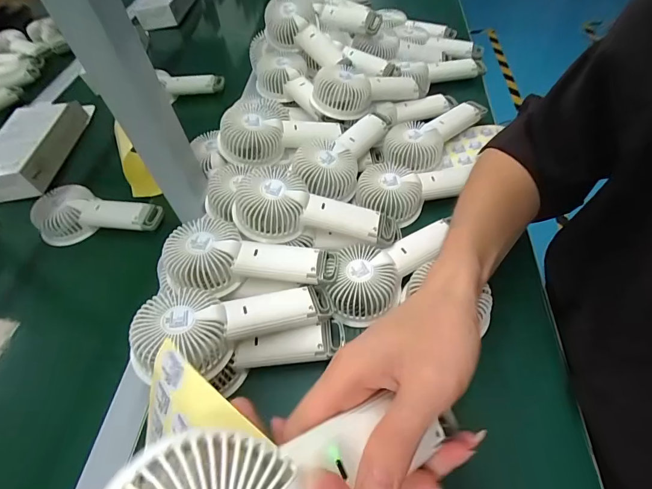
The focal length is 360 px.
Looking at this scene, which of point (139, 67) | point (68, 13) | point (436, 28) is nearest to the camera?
point (68, 13)

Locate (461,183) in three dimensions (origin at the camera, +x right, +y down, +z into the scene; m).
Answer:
(0.172, -0.078, 0.458)

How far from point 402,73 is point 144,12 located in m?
0.70

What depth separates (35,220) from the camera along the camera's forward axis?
0.49m

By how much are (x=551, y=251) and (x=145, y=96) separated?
433mm

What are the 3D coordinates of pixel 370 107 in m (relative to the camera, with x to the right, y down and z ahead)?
(0.067, -0.208, 0.546)

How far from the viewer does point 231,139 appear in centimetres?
46.1

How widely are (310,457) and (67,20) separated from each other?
1.166 feet

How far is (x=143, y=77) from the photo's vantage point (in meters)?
0.34

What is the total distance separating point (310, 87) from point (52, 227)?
419 millimetres

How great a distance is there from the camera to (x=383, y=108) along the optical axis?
21.56 inches

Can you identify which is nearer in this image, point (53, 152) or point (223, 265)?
point (223, 265)

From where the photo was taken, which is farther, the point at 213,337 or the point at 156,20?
the point at 156,20

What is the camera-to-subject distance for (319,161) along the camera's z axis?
0.44m

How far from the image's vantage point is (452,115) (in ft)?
1.75

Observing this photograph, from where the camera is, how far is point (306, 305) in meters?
0.35

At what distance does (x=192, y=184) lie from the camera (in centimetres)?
43.7

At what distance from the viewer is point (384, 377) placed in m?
0.18

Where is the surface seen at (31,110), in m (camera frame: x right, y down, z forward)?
(-0.508, -0.230, 0.619)

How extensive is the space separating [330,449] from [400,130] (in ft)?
1.48

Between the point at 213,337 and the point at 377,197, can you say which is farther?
the point at 377,197

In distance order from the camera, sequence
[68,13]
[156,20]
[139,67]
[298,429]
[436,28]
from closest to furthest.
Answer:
1. [298,429]
2. [68,13]
3. [139,67]
4. [436,28]
5. [156,20]

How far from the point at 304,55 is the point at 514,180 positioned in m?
0.44
